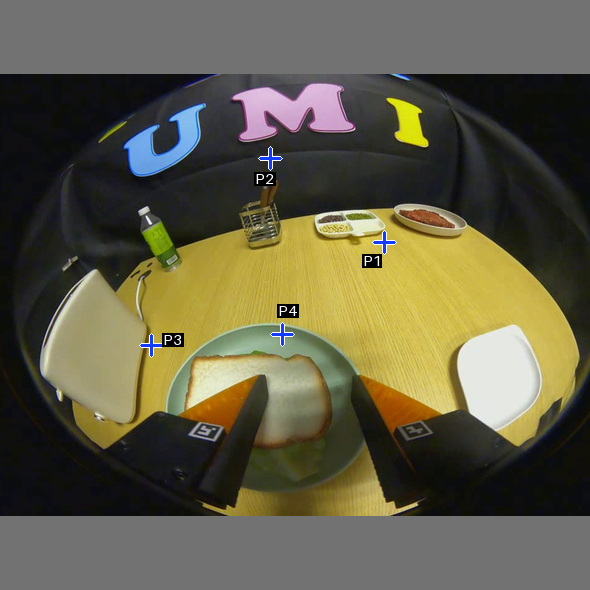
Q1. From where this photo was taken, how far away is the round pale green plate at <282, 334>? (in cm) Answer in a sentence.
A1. The distance between the lens and the round pale green plate at <282, 334> is 21.2 cm.

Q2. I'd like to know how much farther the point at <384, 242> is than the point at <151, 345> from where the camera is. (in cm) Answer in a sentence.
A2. Depth-wise, the point at <384, 242> exceeds the point at <151, 345> by 10.2 cm.

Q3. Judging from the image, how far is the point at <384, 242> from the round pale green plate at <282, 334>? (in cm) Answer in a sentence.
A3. The segment joining the point at <384, 242> and the round pale green plate at <282, 334> has a length of 30.7 cm.

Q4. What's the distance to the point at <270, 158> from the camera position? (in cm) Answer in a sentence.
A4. In camera coordinates, the point at <270, 158> has a depth of 45.4 cm.

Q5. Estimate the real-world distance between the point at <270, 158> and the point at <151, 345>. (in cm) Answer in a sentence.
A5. The distance from the point at <270, 158> to the point at <151, 345> is 60.7 cm.

